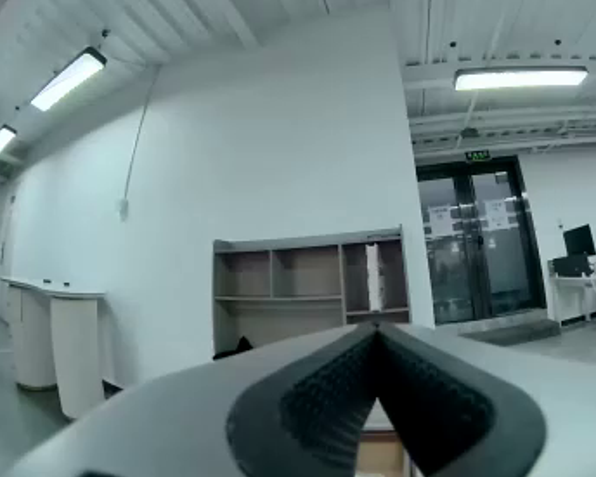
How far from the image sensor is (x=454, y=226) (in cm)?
318.7

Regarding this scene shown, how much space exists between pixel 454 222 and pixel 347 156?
2747 millimetres

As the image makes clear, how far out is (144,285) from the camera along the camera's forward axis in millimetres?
1695

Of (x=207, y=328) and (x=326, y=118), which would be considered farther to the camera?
(x=207, y=328)

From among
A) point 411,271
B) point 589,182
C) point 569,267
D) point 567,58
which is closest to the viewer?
point 411,271

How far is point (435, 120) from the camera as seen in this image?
2.31m

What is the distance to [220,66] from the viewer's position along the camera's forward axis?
171.9cm

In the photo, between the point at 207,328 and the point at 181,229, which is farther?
the point at 181,229

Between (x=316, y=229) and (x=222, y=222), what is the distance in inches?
21.73

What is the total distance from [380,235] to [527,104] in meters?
2.80

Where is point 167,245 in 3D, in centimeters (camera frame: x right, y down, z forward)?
(-81.2, 5.8, 164.5)

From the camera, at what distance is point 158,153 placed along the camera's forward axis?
5.957ft

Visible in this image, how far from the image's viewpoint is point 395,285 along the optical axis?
1.05m

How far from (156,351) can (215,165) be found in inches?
47.01

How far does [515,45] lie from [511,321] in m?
3.32

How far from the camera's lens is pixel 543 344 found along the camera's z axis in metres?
2.13

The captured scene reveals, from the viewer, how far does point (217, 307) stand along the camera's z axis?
1298 millimetres

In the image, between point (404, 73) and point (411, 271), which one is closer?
point (411, 271)

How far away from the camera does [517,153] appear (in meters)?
2.81

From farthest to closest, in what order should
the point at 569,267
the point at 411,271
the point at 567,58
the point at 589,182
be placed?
the point at 589,182, the point at 569,267, the point at 567,58, the point at 411,271

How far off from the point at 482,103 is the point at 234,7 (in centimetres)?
256.8

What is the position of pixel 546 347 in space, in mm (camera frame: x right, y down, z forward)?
(2587, 1373, 2007)

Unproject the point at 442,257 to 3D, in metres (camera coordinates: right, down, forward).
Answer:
(1.938, 0.319, 3.220)
